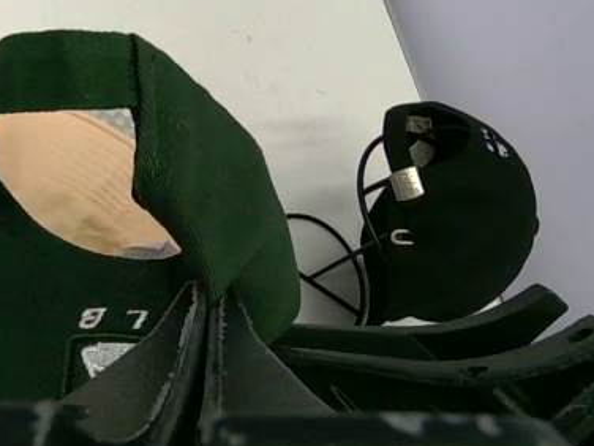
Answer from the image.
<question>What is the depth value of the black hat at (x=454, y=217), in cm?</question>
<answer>43.7 centimetres</answer>
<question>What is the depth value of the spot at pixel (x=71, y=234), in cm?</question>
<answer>41.4 centimetres</answer>
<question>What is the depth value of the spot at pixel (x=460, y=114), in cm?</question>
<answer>46.9 centimetres</answer>
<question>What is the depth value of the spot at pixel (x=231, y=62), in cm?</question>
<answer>67.5 centimetres</answer>
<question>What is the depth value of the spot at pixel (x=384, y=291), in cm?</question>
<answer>48.2 centimetres</answer>
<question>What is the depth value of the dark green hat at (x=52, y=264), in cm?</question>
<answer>16.8 centimetres</answer>
